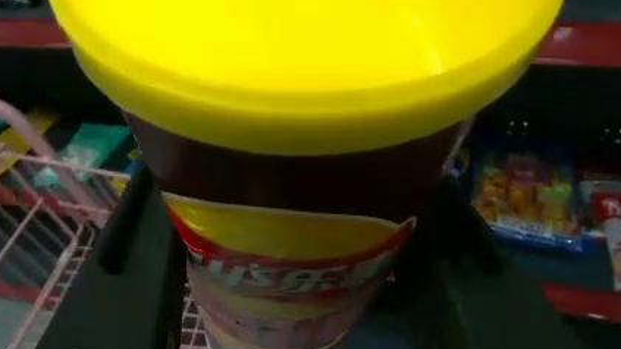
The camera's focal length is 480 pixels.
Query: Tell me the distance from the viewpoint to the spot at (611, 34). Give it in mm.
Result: Approx. 466 millimetres.
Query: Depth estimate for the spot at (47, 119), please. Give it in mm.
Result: Approx. 1122 millimetres.
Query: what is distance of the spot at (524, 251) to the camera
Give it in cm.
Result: Approx. 77.8 centimetres.
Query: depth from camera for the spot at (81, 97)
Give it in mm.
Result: Approx. 1130 millimetres.
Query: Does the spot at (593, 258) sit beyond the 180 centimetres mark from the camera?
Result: No.
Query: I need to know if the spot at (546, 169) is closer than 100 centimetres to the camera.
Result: Yes.
